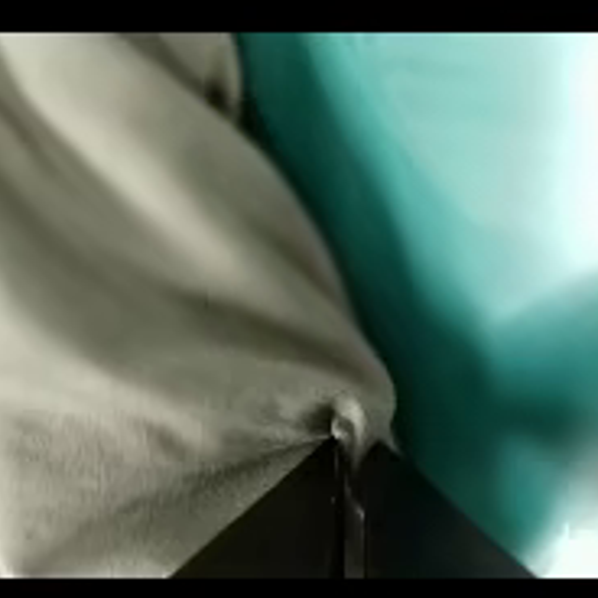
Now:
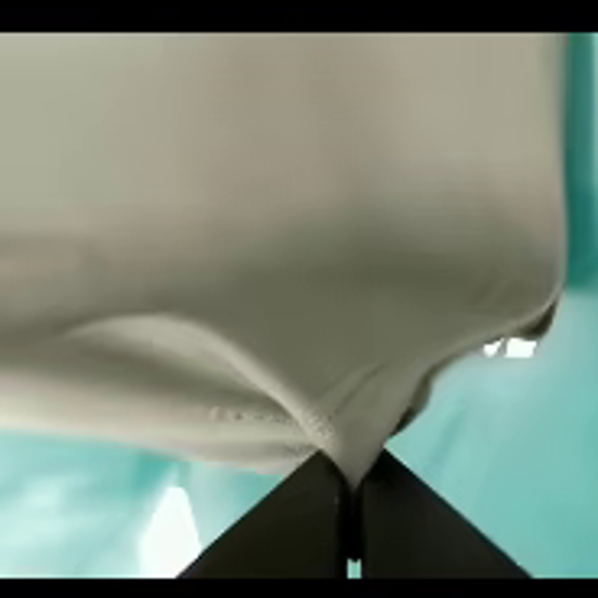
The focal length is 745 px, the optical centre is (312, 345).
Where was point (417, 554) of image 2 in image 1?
on the gripper
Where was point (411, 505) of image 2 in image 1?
on the gripper
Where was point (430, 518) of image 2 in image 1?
on the gripper
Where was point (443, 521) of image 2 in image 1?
on the gripper
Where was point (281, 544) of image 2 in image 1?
on the gripper
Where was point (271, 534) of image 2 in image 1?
on the gripper
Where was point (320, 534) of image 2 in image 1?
on the gripper
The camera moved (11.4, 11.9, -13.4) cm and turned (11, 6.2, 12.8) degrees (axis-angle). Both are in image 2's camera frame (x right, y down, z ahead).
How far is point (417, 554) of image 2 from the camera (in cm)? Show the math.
Same point in image 1: it moves with the camera, so can't triangulate
Depth ≈ 11.3 cm
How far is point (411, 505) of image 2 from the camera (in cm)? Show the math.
Same point in image 1: it moves with the camera, so can't triangulate
Depth ≈ 12.8 cm
